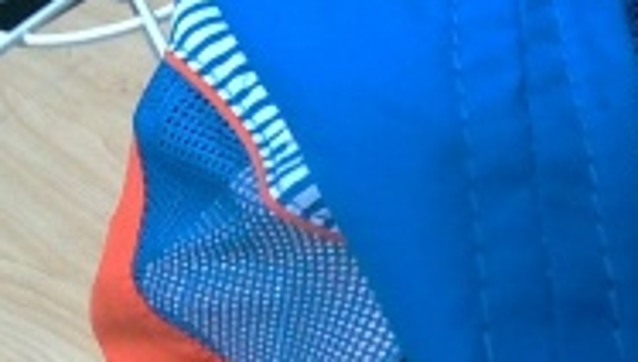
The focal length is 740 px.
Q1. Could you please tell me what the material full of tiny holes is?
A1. Mesh fabric

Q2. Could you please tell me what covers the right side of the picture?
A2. Blue stitched fabric

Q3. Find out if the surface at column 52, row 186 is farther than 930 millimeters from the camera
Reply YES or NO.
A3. NO

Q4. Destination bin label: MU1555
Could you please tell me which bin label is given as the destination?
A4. MU1555

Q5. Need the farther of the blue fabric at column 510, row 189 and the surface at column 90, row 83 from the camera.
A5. the surface at column 90, row 83

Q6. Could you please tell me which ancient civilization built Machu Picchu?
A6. Machu Picchu was built by the Inca civilization.

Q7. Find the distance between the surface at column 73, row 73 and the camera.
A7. 633 millimeters

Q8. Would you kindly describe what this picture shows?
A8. A close-up of a blue fabric item with mesh, striped and orange parts, lying on a light wood-look surface with white cord-like or wire-like pieces at the top left.

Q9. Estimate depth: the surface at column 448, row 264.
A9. 73 millimeters

